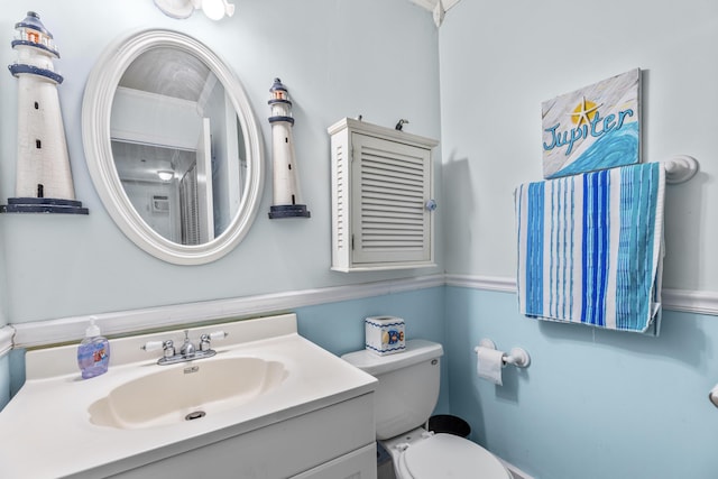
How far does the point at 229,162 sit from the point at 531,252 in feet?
3.87

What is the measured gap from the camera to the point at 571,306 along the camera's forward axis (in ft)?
3.73

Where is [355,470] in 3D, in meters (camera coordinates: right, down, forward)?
(-0.01, 0.56, 0.78)

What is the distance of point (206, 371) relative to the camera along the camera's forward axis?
96 centimetres

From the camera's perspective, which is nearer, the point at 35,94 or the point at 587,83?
the point at 35,94

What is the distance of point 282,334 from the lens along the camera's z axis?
117 centimetres

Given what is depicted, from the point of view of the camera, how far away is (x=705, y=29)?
91cm

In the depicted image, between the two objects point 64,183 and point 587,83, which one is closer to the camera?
point 64,183

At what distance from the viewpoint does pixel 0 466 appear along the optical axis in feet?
1.67

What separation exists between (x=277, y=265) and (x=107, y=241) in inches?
20.2

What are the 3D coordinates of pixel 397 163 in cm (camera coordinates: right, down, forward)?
(16, -32, 137)

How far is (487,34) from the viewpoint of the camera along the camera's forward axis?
146cm

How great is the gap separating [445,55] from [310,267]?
1.29 meters

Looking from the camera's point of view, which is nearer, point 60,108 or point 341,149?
point 60,108

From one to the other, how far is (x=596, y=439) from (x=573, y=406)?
0.11m

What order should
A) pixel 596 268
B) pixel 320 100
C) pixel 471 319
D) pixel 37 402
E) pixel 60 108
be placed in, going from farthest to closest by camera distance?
1. pixel 471 319
2. pixel 320 100
3. pixel 596 268
4. pixel 60 108
5. pixel 37 402

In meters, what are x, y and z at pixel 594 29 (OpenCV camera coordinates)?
(0.83, -0.74, 1.13)

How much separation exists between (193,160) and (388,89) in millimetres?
923

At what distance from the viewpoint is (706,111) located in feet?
2.99

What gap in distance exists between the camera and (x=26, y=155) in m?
0.81

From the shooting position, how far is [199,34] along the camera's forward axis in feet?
3.49

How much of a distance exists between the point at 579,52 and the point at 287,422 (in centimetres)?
152

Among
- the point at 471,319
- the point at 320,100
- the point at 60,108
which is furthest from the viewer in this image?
the point at 471,319
